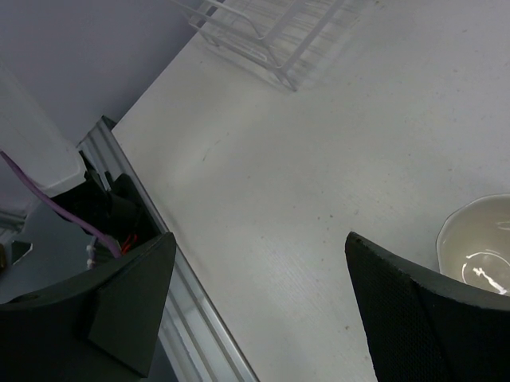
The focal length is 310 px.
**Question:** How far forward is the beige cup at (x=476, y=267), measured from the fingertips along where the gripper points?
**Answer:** 5.2 cm

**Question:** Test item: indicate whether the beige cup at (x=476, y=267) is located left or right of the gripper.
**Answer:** right

